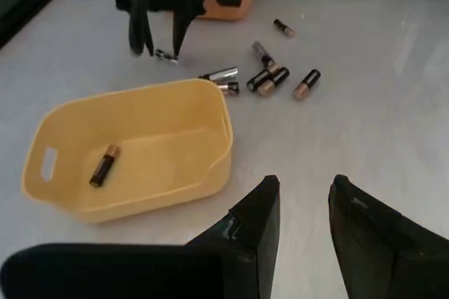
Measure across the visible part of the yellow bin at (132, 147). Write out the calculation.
Physical size ~ 11.1 cm
Edge pixels: (111, 92), (140, 212)
Size in the image = sqrt((140 - 111)**2 + (212 - 92)**2) = 123 px
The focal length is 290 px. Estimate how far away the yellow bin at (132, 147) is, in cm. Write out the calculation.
Depth = focal length * physical size / size in the image = 290 * 11.1 / 123 = 26.2 cm
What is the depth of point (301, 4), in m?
0.490
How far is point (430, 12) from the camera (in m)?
0.470
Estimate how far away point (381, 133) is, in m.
0.307
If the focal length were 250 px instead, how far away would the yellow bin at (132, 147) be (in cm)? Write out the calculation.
Depth = focal length * physical size / size in the image = 250 * 11.1 / 123 = 22.6 cm
